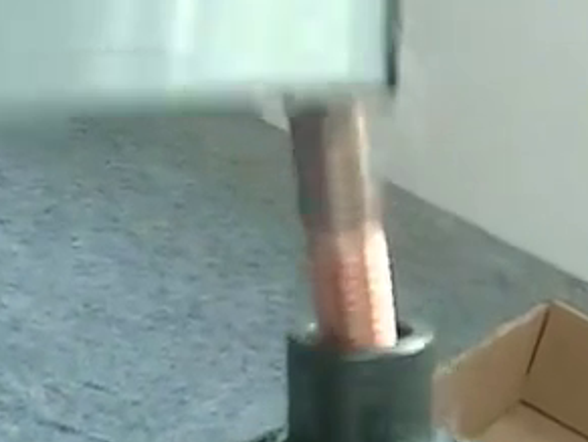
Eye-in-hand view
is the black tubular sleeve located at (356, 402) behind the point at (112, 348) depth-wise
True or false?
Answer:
false
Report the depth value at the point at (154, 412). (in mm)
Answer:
It's 353 millimeters away.
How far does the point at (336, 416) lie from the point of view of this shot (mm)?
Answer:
Close to 107 millimeters.
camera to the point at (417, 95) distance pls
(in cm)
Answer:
Roughly 57.6 centimeters from the viewpoint.
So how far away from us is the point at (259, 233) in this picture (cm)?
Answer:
50.8 centimeters from the camera.
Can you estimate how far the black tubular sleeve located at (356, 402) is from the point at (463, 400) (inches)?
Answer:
Around 9.6 inches, point to point.
